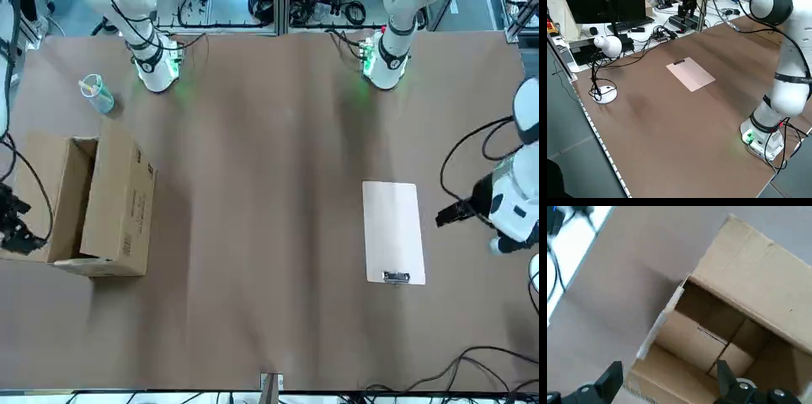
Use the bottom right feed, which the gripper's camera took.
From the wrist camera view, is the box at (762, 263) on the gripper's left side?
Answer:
no
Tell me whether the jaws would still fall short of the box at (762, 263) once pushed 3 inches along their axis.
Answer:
yes
